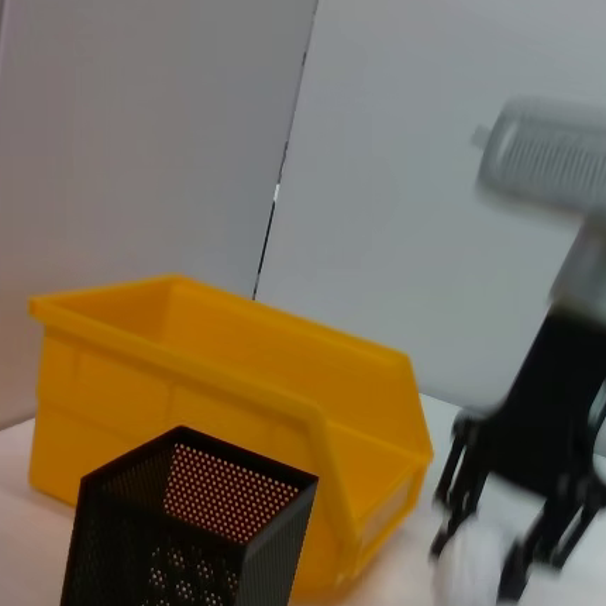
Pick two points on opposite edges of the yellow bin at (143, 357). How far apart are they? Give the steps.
Actual size: about 23.6 cm
Edge pixels: (41, 368), (416, 498)
Size in pixels = sqrt((416 - 41)^2 + (498 - 368)^2) = 397 px
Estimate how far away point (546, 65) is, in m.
0.803
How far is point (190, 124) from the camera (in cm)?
69.4
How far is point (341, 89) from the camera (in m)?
0.851
